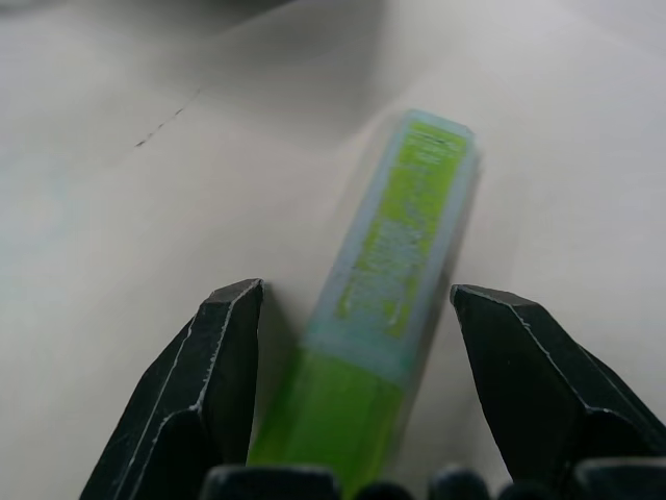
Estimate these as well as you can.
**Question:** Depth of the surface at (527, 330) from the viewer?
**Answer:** 2.7 in.

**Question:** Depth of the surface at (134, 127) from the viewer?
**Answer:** 5.5 in.

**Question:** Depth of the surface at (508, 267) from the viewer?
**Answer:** 4.9 in.

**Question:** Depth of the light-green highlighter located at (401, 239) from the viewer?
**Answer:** 4.3 in.

